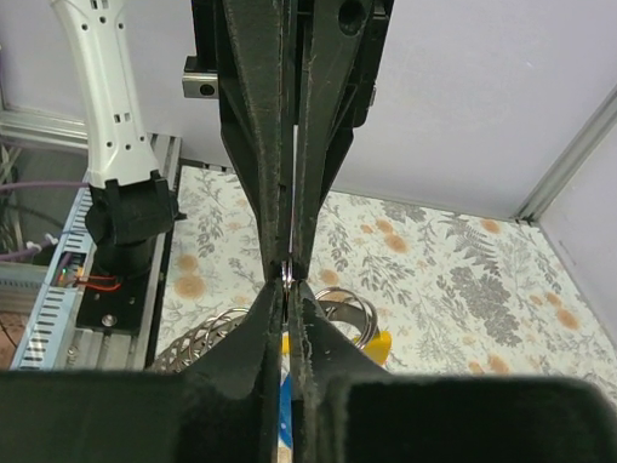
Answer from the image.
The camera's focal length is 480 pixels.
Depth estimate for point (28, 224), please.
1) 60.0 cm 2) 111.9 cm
1
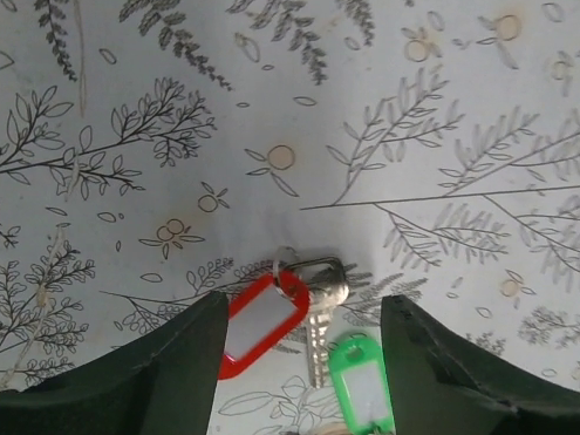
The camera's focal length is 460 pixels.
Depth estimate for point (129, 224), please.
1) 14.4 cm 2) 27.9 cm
1
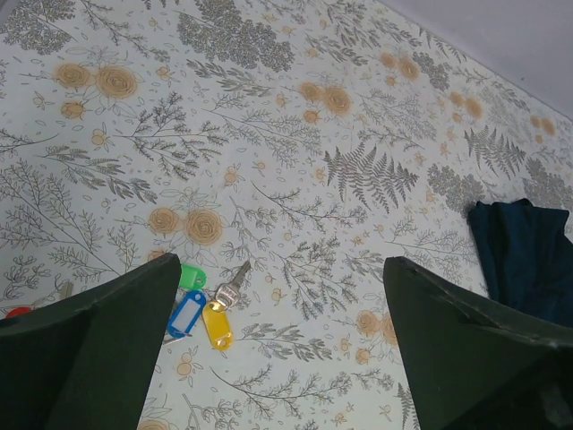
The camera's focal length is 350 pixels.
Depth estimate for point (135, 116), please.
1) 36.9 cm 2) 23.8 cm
1
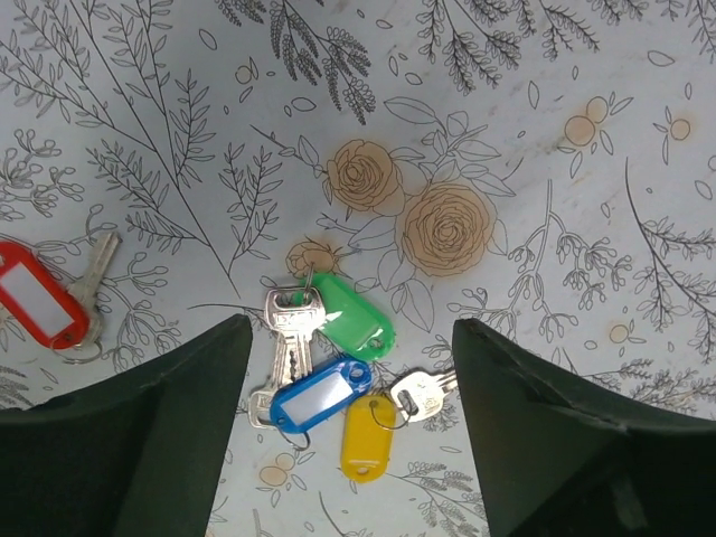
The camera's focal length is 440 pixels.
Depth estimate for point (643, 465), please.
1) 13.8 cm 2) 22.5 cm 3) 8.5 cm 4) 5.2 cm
4
